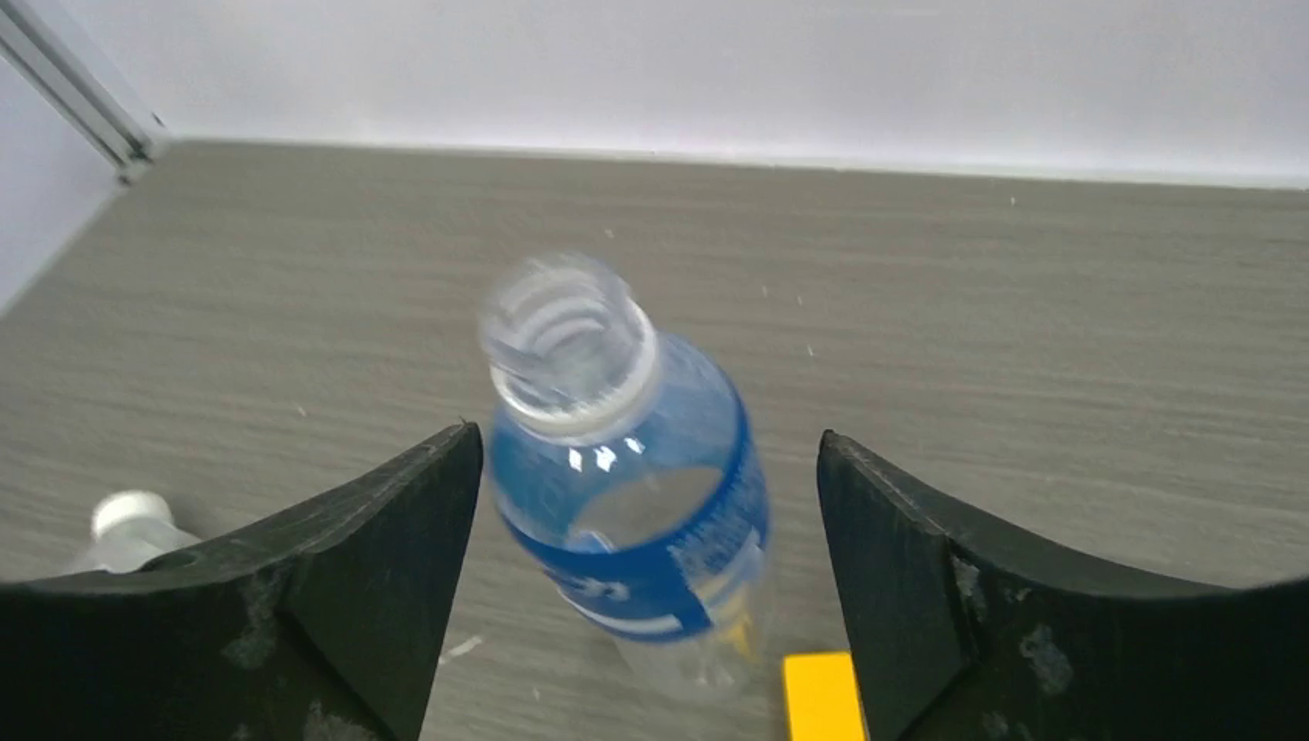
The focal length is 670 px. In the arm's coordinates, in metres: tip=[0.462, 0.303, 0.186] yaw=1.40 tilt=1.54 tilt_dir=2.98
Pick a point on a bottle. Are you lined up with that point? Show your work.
Bottle: pixel (133, 531)
Where the gripper would land if lowered straight down: (715, 651)
Gap right in the image ≈ -0.256 m
Gap up in the image ≈ 0.047 m
Image right, in the arm's axes = (cos(yaw), sin(yaw)) = (cos(1.40), sin(1.40)) = (0.170, 0.985)
Image up, in the arm's axes = (-sin(yaw), cos(yaw)) = (-0.985, 0.170)
Move = gap right × image right + gap up × image up = -0.256 × (0.170, 0.985) + 0.047 × (-0.985, 0.170) = (-0.090, -0.244) m
New position = tip + move = (0.462, 0.303) + (-0.090, -0.244) = (0.372, 0.059) m
Length of the move = √((-0.090)² + (-0.244)²) = 0.260 m
Lined up (within 0.02 m)? 0.260 ≥ 0.02, so no
